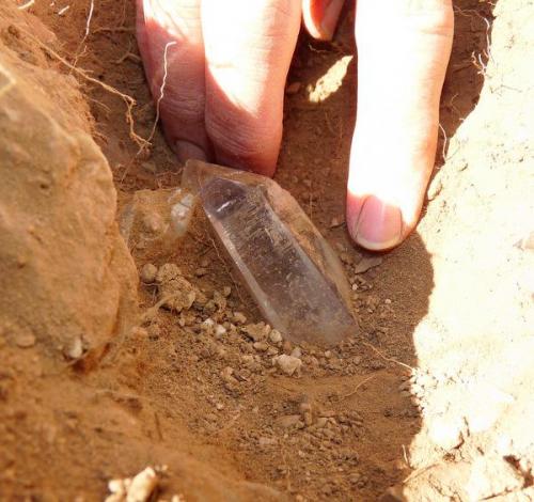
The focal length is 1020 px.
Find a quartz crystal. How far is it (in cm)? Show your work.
Position in the image: (276, 252)
Edges: (197, 160), (342, 338)
Size in pixels = sqrt((342 - 197)**2 + (338 - 160)**2) = 230 px
True size ~ 4.6 cm
Depth = focal length * true size / size in pixels = 1020 * 4.6 / 230 = 20.4 cm
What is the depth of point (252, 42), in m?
0.220
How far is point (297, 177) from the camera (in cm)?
23.8
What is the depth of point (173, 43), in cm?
23.2
